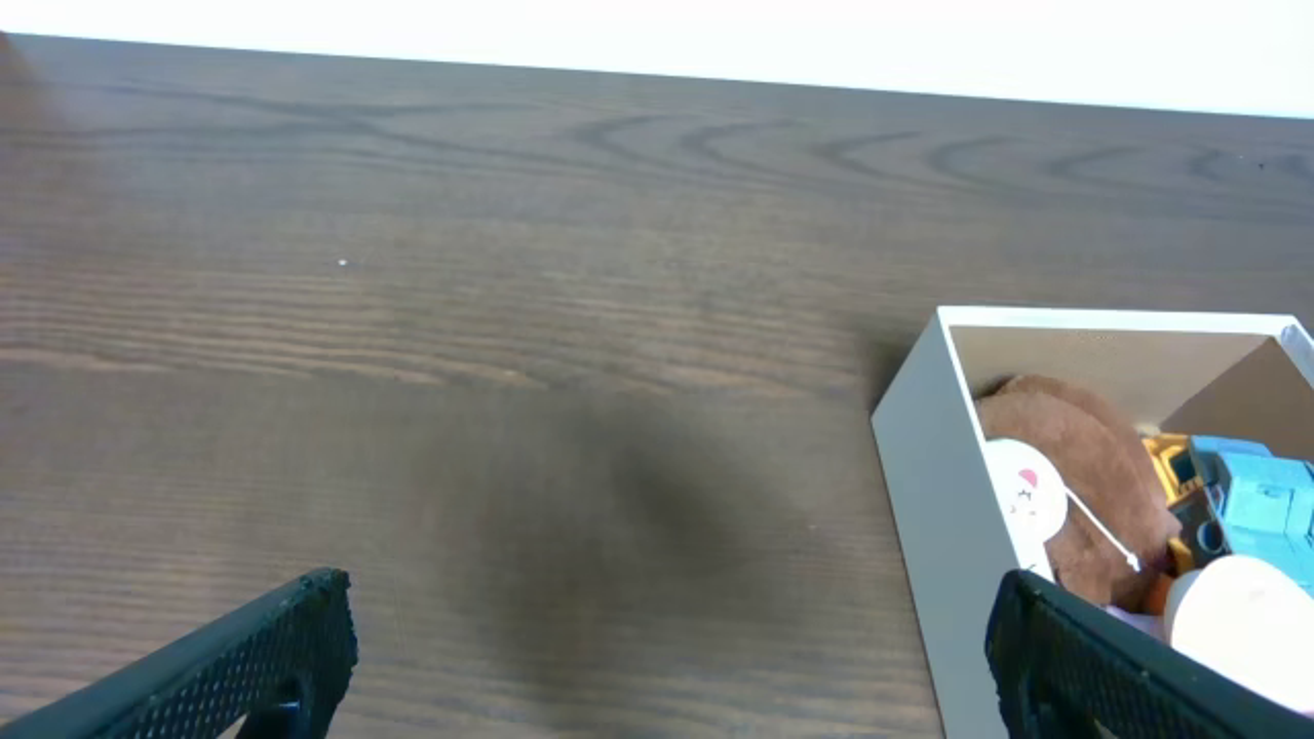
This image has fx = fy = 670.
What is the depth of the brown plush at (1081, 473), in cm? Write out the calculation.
Actual size ≈ 10.6 cm
Edges: (1033, 376), (1141, 595)
Size in pixels = √((1141 - 1033)² + (595 - 376)²) = 244 px
Distance from the camera = focal length × actual size / size in pixels = 670 × 10.6 / 244 = 29.1 cm
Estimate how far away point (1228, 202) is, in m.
0.55
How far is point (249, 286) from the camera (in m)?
0.42
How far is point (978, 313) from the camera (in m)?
0.32
